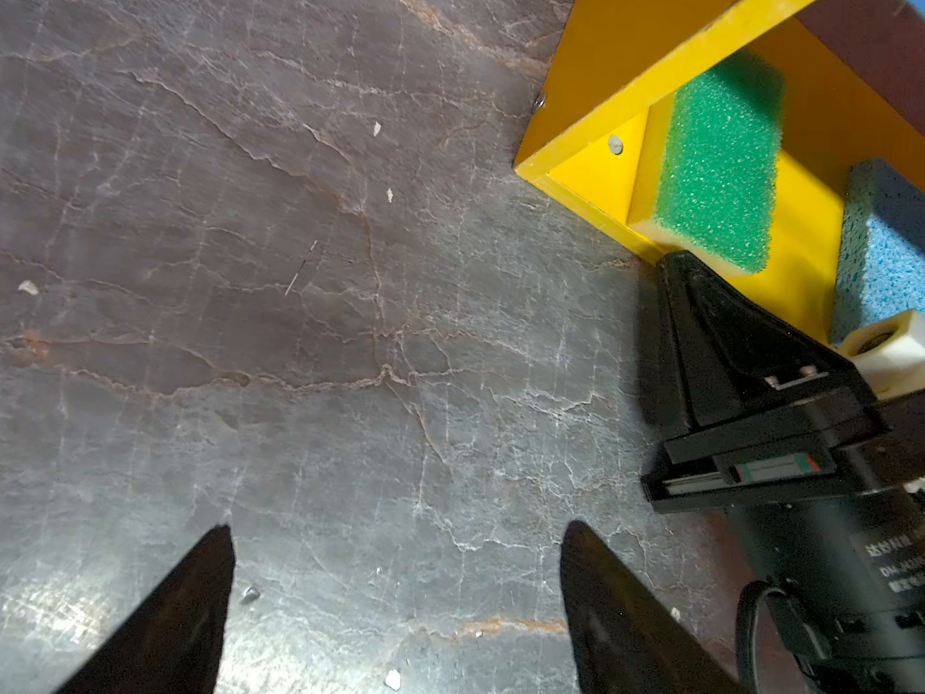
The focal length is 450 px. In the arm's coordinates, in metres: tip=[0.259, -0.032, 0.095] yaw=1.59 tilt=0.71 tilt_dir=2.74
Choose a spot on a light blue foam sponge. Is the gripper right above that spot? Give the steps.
Light blue foam sponge: pixel (893, 257)
Where the gripper would land: (324, 469)
Error right in the picture: about 0.334 m
Error up in the picture: about 0.097 m
Picture right, in the arm's axes = (cos(yaw), sin(yaw)) = (cos(1.59), sin(1.59)) = (-0.019, 1.000)
Picture up, in the arm's axes = (-sin(yaw), cos(yaw)) = (-1.000, -0.019)
Move = error right * picture right + error up * picture up = 0.334 * (-0.019, 1.000) + 0.097 * (-1.000, -0.019) = (-0.103, 0.332) m
New position = tip + move = (0.259, -0.032) + (-0.103, 0.332) = (0.156, 0.300) m
Length of the move = sqrt((-0.103)^2 + 0.332^2) = 0.348 m
Lined up (within 0.02 m)? 0.348 >= 0.02, so no
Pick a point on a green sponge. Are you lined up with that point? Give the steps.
Green sponge: pixel (702, 205)
Where the gripper would land: (324, 469)
Error right in the picture: about 0.173 m
Error up in the picture: about 0.109 m
Picture right, in the arm's axes = (cos(yaw), sin(yaw)) = (cos(1.59), sin(1.59)) = (-0.019, 1.000)
Picture up, in the arm's axes = (-sin(yaw), cos(yaw)) = (-1.000, -0.019)
Move = error right * picture right + error up * picture up = 0.173 * (-0.019, 1.000) + 0.109 * (-1.000, -0.019) = (-0.112, 0.171) m
New position = tip + move = (0.259, -0.032) + (-0.112, 0.171) = (0.147, 0.139) m
Length of the move = sqrt((-0.112)^2 + 0.171^2) = 0.204 m
Lined up (within 0.02 m)? 0.204 >= 0.02, so no
